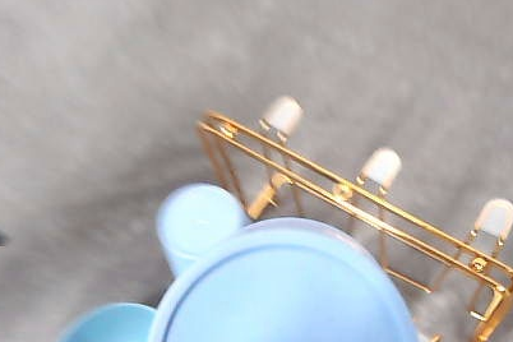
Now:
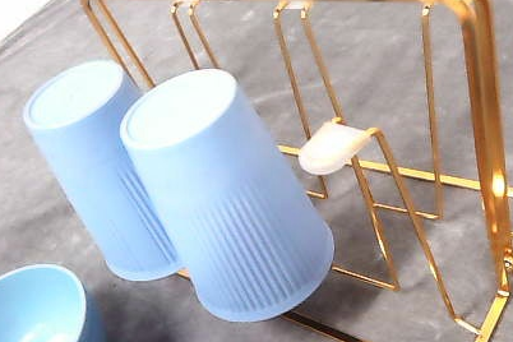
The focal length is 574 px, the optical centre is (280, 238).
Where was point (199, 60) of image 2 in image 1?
[219, 51]
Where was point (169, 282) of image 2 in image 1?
hidden
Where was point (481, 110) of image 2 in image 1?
[495, 315]
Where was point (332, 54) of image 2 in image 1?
[349, 88]
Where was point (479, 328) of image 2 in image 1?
out of view
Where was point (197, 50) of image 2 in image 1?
[215, 35]
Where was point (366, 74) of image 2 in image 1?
[379, 124]
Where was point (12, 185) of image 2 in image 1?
[42, 158]
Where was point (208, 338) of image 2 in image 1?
out of view
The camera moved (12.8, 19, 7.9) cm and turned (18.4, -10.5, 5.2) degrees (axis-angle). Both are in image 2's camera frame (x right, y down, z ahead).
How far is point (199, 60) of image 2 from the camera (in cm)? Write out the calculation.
In image 1: (219, 51)
Lens distortion: small
With the camera's turn undone = (219, 51) rotated by (-18.4, 10.5, -5.2) degrees = (318, 243)
Disparity in y = 243 − 60 = 183 px
Pixels from centre = 243 − 238 = 5 px
Depth = (focal length × move down − pixels from centre × move ahead) / disparity = (574 × 19 − 5 × 7.9) / 183 = (10906 − 39.5) / 183 = 10866.5 / 183 = 59.4 cm
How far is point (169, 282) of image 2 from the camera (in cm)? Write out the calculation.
In image 1: hidden, so can't triangulate
Depth ≈ 40.0 cm
